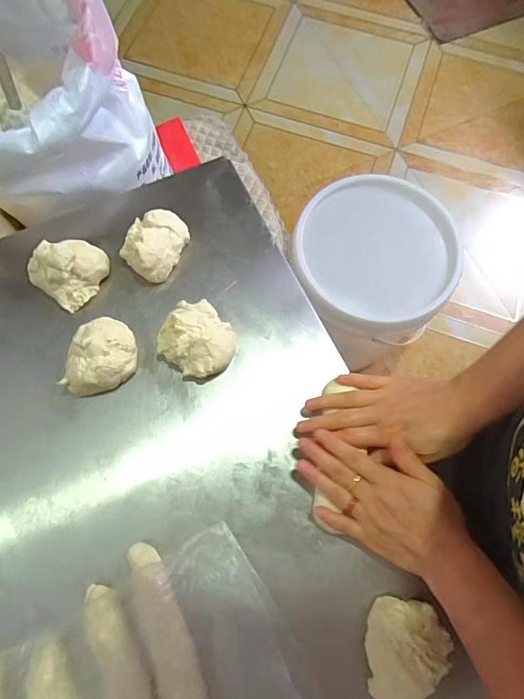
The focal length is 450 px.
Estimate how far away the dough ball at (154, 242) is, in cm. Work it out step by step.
Opposite edges: (175, 213), (134, 272)
Real span: about 8.2 cm
Span in the image = sqrt((175 - 134)^2 + (272 - 213)^2) = 72 px
Depth = focal length * real span / span in the image = 450 * 8.2 / 72 = 51.2 cm
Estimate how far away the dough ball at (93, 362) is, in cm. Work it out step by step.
Opposite edges: (97, 317), (97, 395)
Real span: about 8.2 cm
Span in the image = 395 - 317 = 78 px
Depth = focal length * real span / span in the image = 450 * 8.2 / 78 = 47.3 cm
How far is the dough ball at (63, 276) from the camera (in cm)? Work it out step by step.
Opposite edges: (38, 244), (98, 293)
Real span: about 8.7 cm
Span in the image = sqrt((98 - 38)^2 + (293 - 244)^2) = 77 px
Depth = focal length * real span / span in the image = 450 * 8.7 / 77 = 50.8 cm
